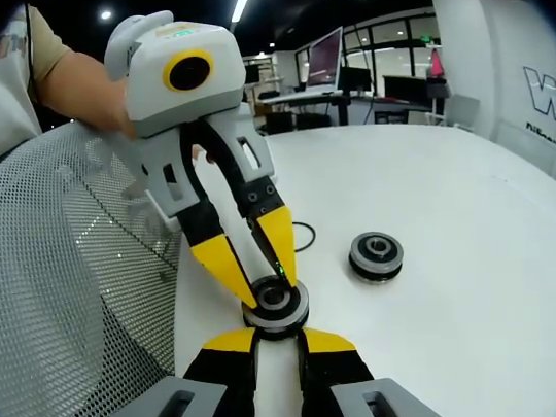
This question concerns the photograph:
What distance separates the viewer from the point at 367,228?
7.76 inches

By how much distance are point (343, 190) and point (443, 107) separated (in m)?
1.966

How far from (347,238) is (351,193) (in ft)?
0.283

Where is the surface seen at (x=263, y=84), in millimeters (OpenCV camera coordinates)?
(-246, -2049, 3191)

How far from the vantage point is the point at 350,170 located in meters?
0.316

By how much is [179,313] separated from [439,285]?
199 mm

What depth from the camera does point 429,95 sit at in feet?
4.544

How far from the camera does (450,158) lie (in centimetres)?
34.2

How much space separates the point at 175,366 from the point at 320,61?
2.849ft

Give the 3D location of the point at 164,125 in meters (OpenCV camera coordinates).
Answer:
(-0.061, -0.046, 0.100)

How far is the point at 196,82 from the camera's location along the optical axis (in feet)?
0.279

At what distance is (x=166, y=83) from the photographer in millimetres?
77

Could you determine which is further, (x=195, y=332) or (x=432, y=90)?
(x=432, y=90)

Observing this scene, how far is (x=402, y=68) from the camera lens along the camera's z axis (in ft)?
6.966

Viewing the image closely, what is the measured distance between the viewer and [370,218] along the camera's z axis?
208mm

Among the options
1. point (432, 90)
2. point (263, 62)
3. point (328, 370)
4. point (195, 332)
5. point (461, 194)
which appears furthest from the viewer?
point (263, 62)

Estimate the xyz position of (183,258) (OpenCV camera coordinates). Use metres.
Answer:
(-0.091, 0.048, 0.193)

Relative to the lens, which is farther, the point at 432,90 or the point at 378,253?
the point at 432,90

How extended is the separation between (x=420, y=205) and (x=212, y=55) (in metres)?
0.249

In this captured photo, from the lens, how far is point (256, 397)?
0.085 meters

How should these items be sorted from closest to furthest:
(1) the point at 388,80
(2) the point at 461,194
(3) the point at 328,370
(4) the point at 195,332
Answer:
(3) the point at 328,370
(4) the point at 195,332
(2) the point at 461,194
(1) the point at 388,80

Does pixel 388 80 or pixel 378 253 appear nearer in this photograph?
pixel 378 253

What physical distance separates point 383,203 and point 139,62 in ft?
0.826
